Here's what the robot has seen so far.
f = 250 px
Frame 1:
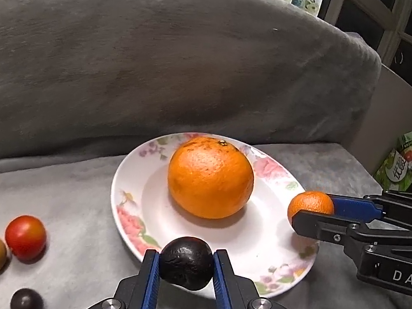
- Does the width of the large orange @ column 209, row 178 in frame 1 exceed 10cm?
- Nope.
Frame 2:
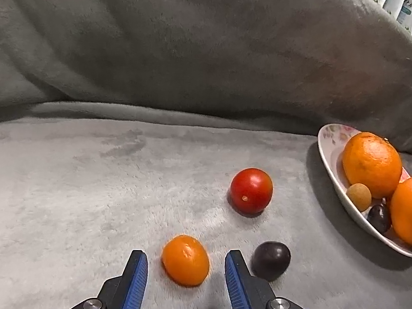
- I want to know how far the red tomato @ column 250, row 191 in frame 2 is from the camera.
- Maybe 16.6cm.
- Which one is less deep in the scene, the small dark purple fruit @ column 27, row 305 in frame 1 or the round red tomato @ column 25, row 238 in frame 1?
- The small dark purple fruit, by the look of it.
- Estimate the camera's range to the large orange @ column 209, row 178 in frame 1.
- It's roughly 18.2cm from the lens.
